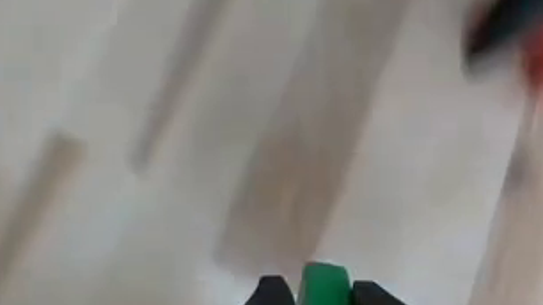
Q1. Can you tell if point (57,123) is more than 40 cm away from the camera? Answer yes or no.
A1. No

Q2. In three-dimensional space, how far apart are point (401,229) and point (213,178)? Report lengths in centimeters. Tell me briefly.
A2. Best guess: 10.0 cm.

Q3. For this image, determine the depth of point (213,178). Report lengths in centimeters. Tell me briefly.
A3. 27.3 cm, roughly.

Q4. How far does the camera sit from point (94,146)? Report lengths in centimeters. Tell me briefly.
A4. I'd estimate 26.2 cm.

Q5. Say the depth of point (401,229). Report lengths in centimeters. Tell me briefly.
A5. It's about 29.2 cm away.

Q6. How far is point (91,80) located from point (110,158)? Report lengths in centimeters. Tell me briefly.
A6. I get 3.9 cm.

